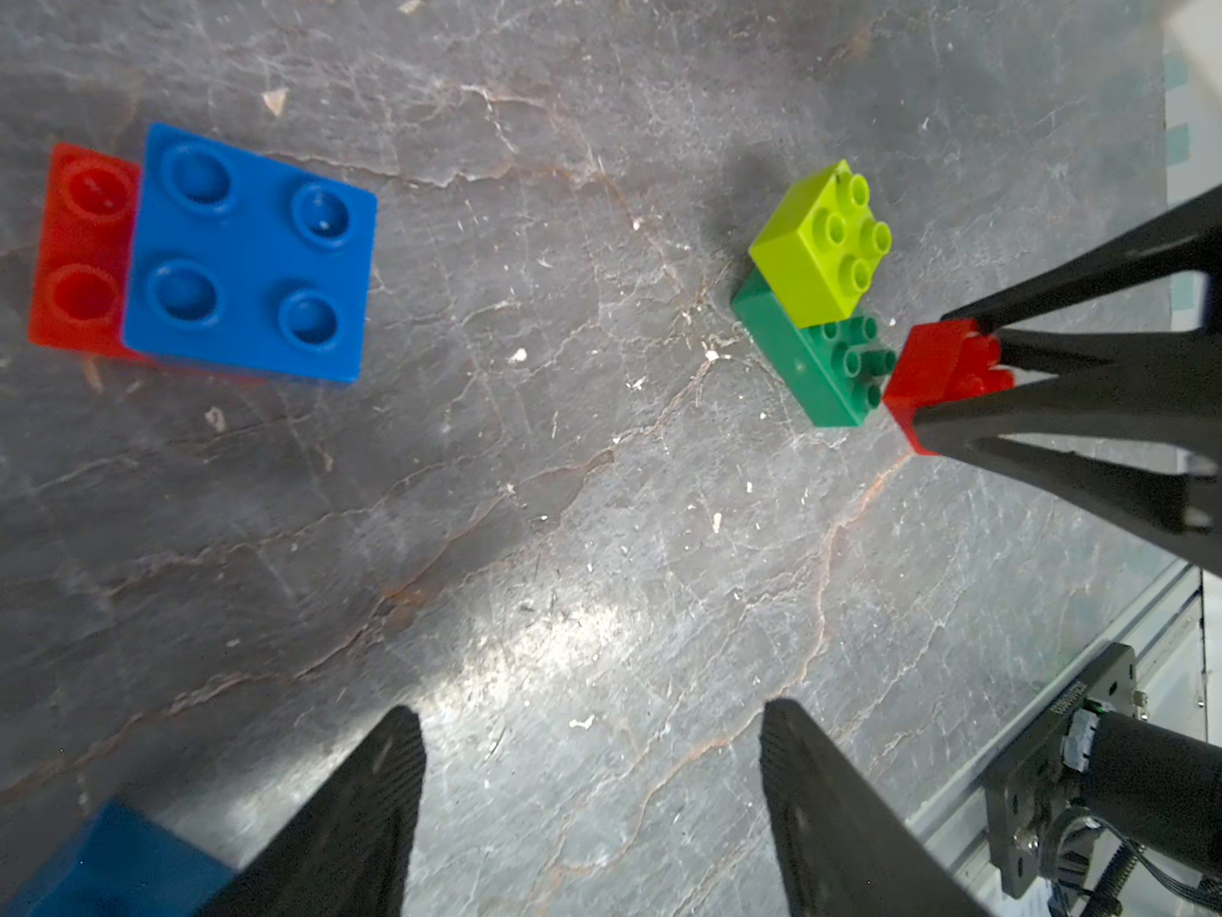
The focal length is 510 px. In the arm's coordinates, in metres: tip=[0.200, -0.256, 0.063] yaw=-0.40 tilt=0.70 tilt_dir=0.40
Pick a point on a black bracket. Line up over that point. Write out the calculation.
Black bracket: at (1067, 711)
Going straight down, the gripper lands at: (492, 645)
Error right in the image: about 0.367 m
Error up in the image: about -0.102 m
Image right, in the arm's axes = (cos(yaw), sin(yaw)) = (cos(-0.40), sin(-0.40)) = (0.921, -0.389)
Image up, in the arm's axes = (-sin(yaw), cos(yaw)) = (0.389, 0.921)
Move = error right * image right + error up * image up = 0.367 * (0.921, -0.389) + (-0.102) * (0.389, 0.921) = (0.298, -0.237) m
Target = tip + move = (0.200, -0.256) + (0.298, -0.237) = (0.498, -0.493) m
Length of the move = sqrt(0.298^2 + (-0.237)^2) = 0.381 m
Lined up before moving (within 0.02 m)? 0.381 >= 0.02, so no
